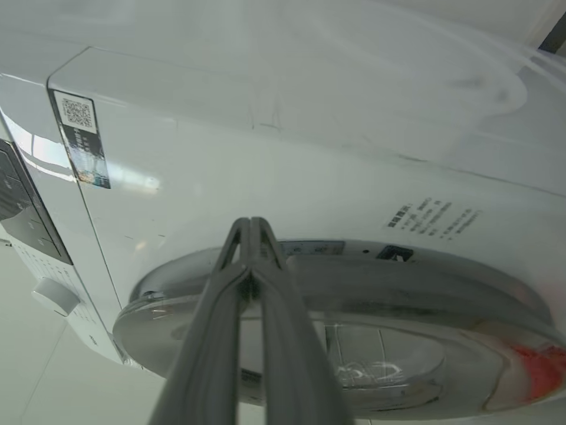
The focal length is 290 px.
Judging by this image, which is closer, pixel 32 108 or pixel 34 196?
pixel 32 108

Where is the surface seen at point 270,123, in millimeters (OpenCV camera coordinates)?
(-8, -53, 174)

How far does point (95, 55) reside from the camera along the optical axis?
181 mm

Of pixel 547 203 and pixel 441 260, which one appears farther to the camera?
pixel 441 260

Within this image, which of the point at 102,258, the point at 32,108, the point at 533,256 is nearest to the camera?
the point at 32,108

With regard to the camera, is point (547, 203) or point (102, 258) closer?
point (547, 203)

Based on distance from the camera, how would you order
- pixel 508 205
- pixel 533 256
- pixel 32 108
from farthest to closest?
pixel 533 256, pixel 508 205, pixel 32 108

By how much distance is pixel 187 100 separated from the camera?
17.0cm

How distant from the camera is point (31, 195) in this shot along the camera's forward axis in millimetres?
212

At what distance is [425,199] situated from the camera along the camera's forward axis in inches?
7.63

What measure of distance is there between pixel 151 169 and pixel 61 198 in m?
0.10

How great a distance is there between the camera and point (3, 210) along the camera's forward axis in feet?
0.78

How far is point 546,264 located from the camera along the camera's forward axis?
239 mm

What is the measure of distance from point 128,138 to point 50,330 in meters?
1.20

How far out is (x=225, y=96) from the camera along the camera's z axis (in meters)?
0.18

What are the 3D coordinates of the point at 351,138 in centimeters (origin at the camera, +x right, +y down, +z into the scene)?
(4.1, -4.5, 18.4)

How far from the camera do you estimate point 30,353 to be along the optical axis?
2.909 feet

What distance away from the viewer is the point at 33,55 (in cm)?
16.1

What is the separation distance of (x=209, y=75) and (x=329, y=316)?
0.582ft

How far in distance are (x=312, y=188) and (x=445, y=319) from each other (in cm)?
12.1

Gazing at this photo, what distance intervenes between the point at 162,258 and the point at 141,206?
64 mm

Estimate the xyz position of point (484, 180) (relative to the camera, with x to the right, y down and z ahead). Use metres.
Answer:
(0.123, -0.020, 0.192)

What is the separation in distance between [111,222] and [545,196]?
0.31m
